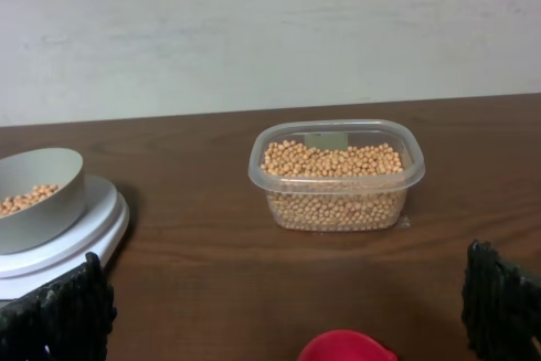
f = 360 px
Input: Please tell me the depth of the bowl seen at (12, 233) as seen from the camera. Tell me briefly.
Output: Estimated at 0.286 meters.
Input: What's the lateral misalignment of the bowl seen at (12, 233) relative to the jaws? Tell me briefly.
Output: Probably 0.215 meters left.
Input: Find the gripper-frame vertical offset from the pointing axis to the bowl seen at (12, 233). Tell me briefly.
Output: Move the gripper 0.101 meters down.
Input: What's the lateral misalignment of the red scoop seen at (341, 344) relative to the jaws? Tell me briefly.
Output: 0.038 meters right, roughly.
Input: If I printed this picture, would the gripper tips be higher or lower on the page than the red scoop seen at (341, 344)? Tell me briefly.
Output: The gripper tips are higher in the picture.
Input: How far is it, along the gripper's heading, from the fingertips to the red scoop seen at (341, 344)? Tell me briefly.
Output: Roughly 0.080 meters ahead of the tips.
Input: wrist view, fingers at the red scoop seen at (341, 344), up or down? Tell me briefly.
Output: Down, in its own frame.
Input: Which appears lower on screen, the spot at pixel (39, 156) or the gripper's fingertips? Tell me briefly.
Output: In the photo, the gripper's fingertips appear lower than the spot at pixel (39, 156).
